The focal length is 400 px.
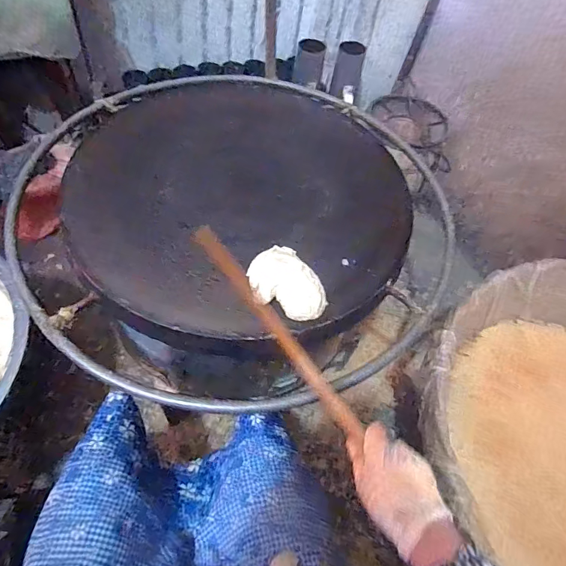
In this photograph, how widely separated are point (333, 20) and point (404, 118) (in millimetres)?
529

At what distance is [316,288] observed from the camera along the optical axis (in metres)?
0.600

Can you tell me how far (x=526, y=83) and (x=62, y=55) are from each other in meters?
1.301

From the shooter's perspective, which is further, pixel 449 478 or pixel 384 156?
pixel 384 156

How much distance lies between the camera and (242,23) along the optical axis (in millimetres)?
1500

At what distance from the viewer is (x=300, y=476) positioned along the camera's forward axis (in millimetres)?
571

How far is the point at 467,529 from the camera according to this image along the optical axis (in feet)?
1.845

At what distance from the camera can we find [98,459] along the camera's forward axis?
1.705 ft

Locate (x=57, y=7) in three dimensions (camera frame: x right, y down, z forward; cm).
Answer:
(-60.9, -74.3, 103.1)

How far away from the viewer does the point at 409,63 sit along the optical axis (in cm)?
136.6

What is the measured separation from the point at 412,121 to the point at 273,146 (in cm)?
69.3

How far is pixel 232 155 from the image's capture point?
0.766 m

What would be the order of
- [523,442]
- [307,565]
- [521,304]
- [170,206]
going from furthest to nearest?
[521,304], [523,442], [170,206], [307,565]

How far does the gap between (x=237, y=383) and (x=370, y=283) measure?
1.074 feet

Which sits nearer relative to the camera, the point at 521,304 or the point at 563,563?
the point at 563,563

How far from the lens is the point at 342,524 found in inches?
36.58

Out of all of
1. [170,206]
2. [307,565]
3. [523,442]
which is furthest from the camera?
[523,442]

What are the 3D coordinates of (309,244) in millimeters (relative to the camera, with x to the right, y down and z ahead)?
(44, -66, 688)

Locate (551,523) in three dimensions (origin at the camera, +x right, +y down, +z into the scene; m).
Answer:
(0.459, 0.412, 0.721)

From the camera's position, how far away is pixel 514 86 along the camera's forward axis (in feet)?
3.690

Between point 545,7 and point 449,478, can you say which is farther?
point 545,7

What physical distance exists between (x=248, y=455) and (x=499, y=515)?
0.459 m

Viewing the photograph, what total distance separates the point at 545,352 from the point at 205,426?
2.583 ft
